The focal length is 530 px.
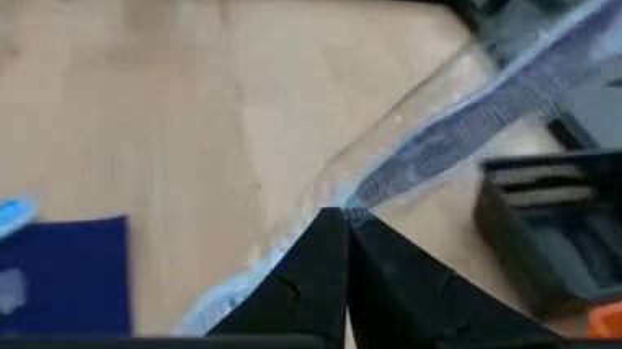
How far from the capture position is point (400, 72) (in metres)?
0.53

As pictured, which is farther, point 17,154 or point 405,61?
point 405,61

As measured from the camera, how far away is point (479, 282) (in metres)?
0.37

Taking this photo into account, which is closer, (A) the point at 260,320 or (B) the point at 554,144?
(A) the point at 260,320

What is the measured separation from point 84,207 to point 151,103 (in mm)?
115

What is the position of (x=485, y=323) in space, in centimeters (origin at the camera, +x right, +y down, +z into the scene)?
(2.0, 1.7, 6.3)

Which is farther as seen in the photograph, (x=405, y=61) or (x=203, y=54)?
(x=405, y=61)

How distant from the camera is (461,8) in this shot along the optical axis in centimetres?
65.2

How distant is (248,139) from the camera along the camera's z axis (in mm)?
413

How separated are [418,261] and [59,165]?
32.9cm

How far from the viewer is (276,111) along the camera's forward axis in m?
0.44

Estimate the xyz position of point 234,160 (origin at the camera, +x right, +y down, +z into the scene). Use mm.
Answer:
(-58, -11, 392)

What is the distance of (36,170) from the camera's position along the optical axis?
1.127 ft

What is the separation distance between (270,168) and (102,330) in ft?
0.54

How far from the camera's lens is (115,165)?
14.29 inches

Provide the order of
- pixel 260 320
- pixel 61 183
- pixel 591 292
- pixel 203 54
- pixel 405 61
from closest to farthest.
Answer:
pixel 260 320
pixel 591 292
pixel 61 183
pixel 203 54
pixel 405 61

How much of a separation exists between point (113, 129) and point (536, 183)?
320mm

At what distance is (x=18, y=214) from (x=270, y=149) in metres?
0.18

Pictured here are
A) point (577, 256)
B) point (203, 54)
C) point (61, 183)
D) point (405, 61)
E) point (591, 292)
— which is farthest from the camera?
point (405, 61)

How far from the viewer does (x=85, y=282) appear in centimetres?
29.7

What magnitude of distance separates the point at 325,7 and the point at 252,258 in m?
0.36

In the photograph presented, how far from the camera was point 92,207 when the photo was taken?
1.096ft

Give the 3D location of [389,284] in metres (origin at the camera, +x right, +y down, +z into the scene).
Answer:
(0.011, 0.015, 0.074)
